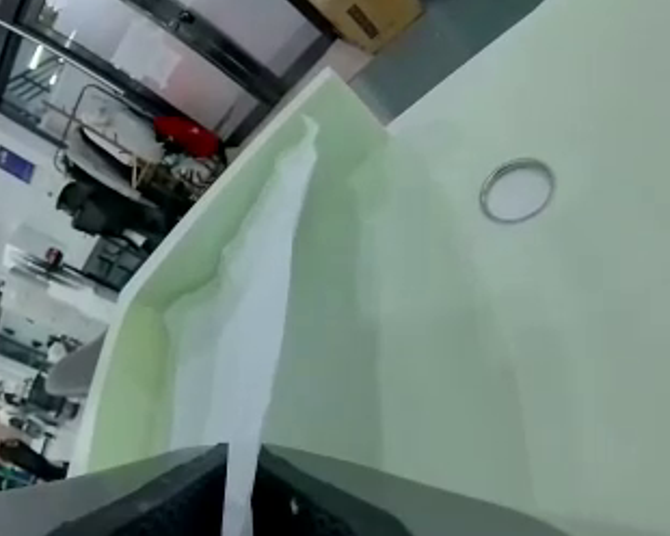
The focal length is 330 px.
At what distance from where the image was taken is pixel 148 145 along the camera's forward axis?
91.21 inches

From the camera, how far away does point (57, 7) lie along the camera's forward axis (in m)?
1.669

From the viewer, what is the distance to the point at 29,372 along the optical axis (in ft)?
12.288

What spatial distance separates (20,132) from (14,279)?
1.738 m

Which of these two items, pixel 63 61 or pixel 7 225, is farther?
pixel 7 225

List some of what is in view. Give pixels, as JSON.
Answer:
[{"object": "sheet", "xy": [256, 301]}, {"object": "folder", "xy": [571, 277]}, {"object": "metal ring", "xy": [515, 191]}]

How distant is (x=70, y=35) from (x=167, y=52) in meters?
0.911

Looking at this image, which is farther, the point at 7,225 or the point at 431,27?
the point at 7,225

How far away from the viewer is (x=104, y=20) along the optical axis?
1.912m

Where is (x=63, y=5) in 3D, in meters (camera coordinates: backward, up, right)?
(-1.684, 2.312, -2.056)

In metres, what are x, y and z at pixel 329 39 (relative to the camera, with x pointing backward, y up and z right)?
(-2.578, 1.967, 0.052)

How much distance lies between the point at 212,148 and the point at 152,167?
0.575m

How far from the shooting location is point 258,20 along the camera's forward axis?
233.9 cm

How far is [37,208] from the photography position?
253.8 cm

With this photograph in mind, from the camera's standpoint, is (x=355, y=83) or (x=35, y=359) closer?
(x=355, y=83)

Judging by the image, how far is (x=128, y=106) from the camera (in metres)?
2.272

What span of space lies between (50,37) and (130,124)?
1.163 meters

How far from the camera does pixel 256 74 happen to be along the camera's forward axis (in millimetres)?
2635
